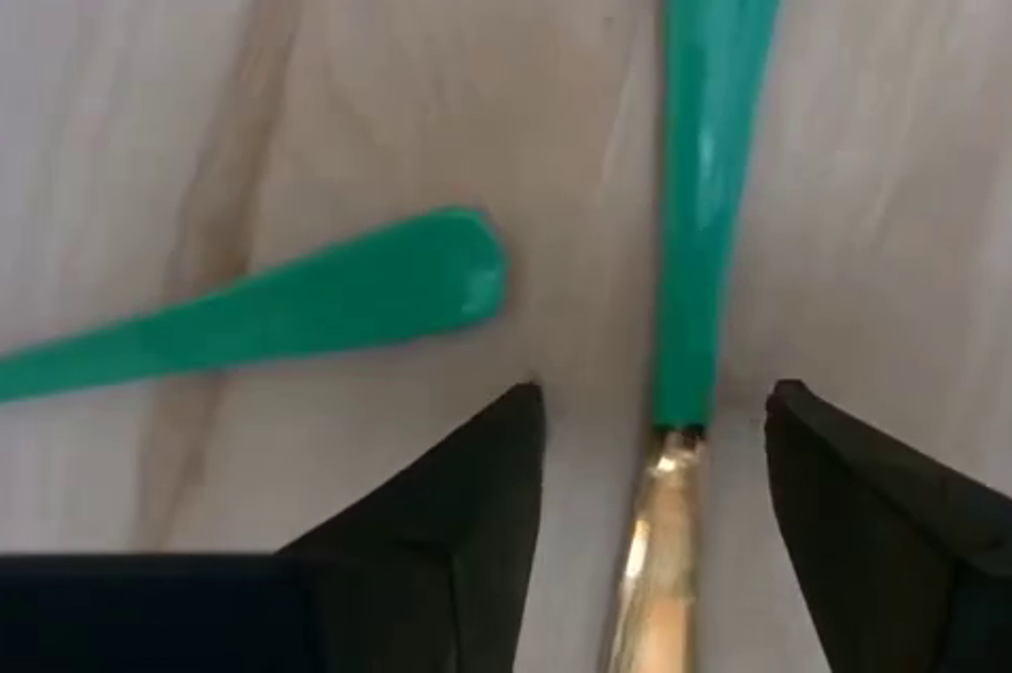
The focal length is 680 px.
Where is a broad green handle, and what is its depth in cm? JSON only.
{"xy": [399, 284], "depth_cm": 10.4}
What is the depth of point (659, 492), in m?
0.117
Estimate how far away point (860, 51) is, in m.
0.108
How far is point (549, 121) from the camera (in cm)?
10.5
